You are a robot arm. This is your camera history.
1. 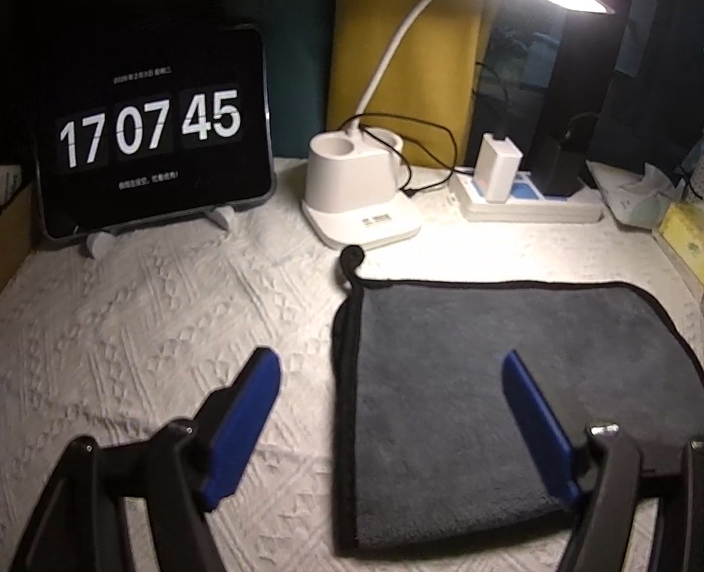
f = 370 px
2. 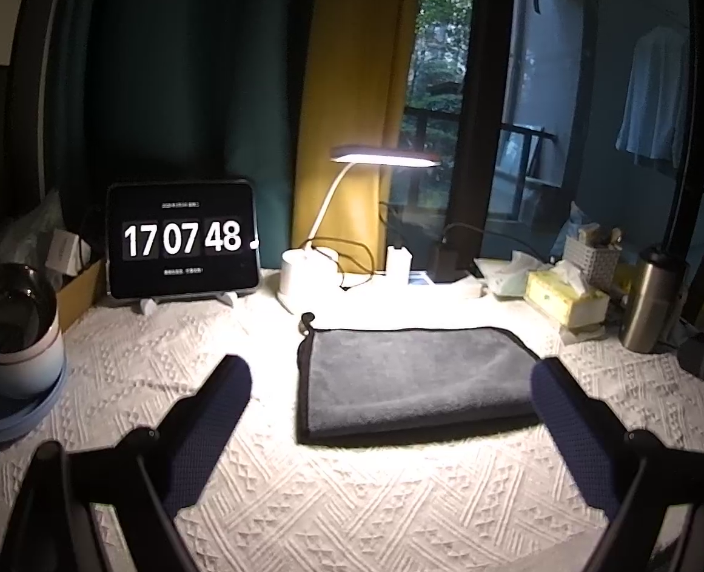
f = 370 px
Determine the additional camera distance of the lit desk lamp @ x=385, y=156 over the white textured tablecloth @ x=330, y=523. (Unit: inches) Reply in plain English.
Approximately 6.0 inches.
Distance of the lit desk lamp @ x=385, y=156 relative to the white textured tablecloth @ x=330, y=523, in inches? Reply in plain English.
Approximately 14.7 inches.
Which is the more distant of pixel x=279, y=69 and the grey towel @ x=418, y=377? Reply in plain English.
Probably pixel x=279, y=69.
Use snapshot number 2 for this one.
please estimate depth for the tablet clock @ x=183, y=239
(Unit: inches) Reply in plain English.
Depth: 21.1 inches.
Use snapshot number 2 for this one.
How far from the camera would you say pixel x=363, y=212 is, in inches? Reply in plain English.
Roughly 23.8 inches from the viewpoint.
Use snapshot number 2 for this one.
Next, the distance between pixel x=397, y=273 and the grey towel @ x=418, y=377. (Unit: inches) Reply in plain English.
8.8 inches
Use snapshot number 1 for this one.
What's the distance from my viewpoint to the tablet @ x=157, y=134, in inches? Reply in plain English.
Somewhere near 11.7 inches.
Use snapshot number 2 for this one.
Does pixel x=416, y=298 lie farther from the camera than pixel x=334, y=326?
yes
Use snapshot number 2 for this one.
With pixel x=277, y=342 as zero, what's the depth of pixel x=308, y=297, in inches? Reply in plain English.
It's 3.8 inches farther away.
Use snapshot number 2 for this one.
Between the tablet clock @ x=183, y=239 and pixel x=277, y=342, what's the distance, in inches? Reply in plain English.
~8.8 inches
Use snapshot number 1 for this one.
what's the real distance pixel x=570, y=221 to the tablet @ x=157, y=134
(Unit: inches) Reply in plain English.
Straight line: 17.8 inches.
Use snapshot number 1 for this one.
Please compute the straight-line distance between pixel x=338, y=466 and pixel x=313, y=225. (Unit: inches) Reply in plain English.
Roughly 8.7 inches in a straight line.
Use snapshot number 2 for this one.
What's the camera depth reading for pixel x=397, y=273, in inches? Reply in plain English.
I'd say 23.8 inches.
